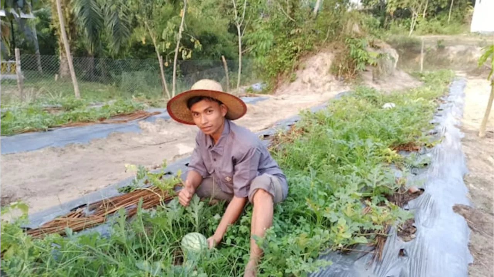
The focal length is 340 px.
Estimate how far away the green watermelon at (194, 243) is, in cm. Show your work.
Edge pixels: (180, 243), (207, 243)
Physical size: about 14.3 cm
Apparent size = 207 - 180 = 27 px
Distance = focal length * physical size / apparent size = 340 * 14.3 / 27 = 180.1 cm
